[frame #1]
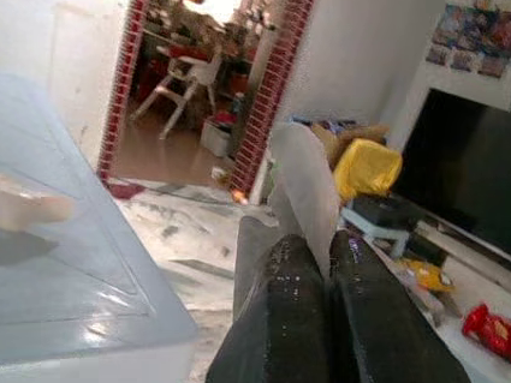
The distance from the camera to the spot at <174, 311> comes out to fourteen inches.
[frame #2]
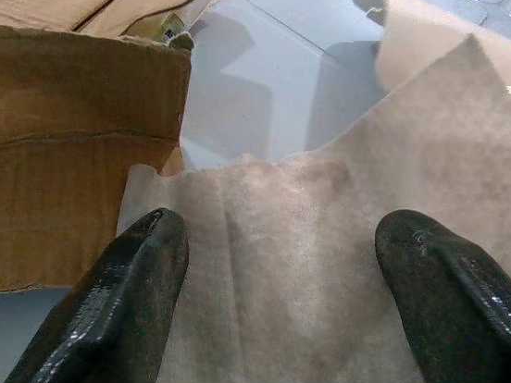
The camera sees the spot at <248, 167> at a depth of five inches.
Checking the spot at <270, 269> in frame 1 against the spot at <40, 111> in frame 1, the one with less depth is the spot at <270, 269> in frame 1.
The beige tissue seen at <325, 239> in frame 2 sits four inches from the camera.
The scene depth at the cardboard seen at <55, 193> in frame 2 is four inches.
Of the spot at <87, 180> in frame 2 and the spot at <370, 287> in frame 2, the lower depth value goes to the spot at <370, 287> in frame 2.
